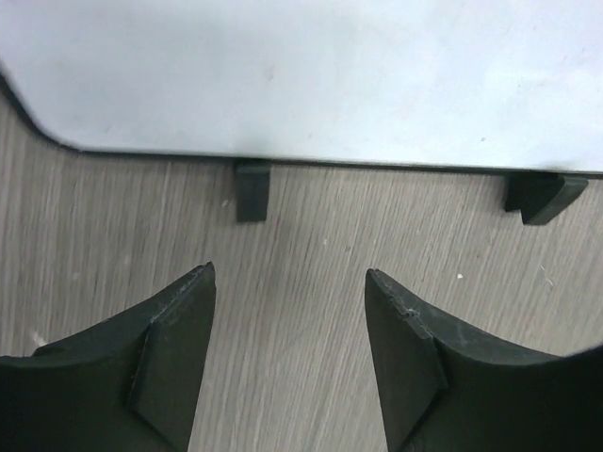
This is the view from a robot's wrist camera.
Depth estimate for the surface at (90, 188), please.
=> approx. 182 mm
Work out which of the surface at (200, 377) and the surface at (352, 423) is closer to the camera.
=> the surface at (200, 377)
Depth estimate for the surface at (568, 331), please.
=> approx. 241 mm
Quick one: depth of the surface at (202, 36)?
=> approx. 113 mm
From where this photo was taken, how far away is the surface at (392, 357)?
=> approx. 106 mm
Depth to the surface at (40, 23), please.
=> approx. 105 mm
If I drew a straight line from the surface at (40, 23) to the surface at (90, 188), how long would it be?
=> approx. 89 mm
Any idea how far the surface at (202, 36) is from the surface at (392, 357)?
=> approx. 101 mm
